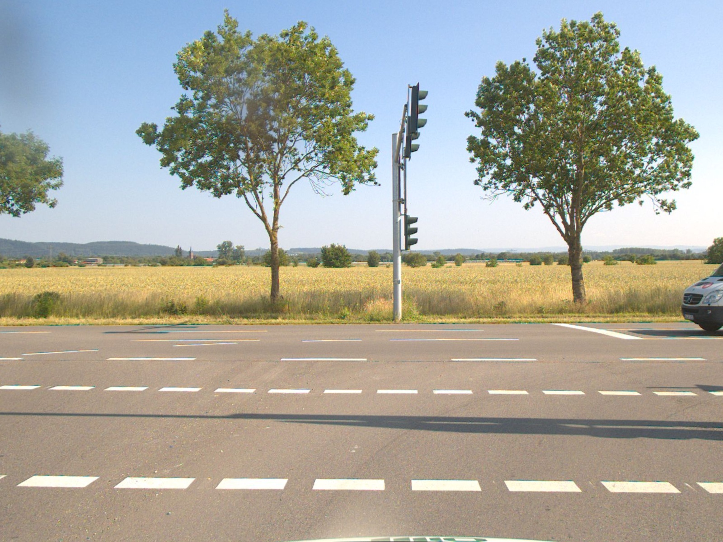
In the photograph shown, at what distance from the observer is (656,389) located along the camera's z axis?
9.30 meters

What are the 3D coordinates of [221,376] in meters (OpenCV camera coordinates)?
(-2.02, 1.45, 10.67)

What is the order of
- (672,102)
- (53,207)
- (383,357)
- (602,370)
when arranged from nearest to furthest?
(602,370)
(383,357)
(672,102)
(53,207)

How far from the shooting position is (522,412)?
793 centimetres

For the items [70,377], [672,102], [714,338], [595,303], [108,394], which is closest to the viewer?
[108,394]

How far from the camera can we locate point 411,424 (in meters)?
7.17

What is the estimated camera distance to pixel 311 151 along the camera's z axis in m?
32.0

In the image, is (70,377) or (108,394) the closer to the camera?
(108,394)

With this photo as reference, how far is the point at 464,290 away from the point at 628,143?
1139 centimetres

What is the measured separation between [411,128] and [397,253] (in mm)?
6728

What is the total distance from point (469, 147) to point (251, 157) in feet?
33.9

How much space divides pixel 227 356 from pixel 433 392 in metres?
5.29

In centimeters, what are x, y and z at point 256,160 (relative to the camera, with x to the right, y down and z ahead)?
(-528, -530, 3683)

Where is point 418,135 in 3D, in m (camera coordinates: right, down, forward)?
(1.73, -3.91, 22.05)

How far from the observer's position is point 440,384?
9.72 metres

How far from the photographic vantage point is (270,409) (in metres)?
8.06

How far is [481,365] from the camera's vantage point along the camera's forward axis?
11899mm

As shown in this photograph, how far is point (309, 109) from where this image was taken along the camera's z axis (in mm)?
33631

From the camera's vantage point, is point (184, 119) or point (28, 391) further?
point (184, 119)

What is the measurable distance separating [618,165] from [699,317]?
631 inches

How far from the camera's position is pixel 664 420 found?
7325mm

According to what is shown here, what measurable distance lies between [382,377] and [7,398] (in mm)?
4773

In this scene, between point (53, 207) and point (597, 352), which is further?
point (53, 207)
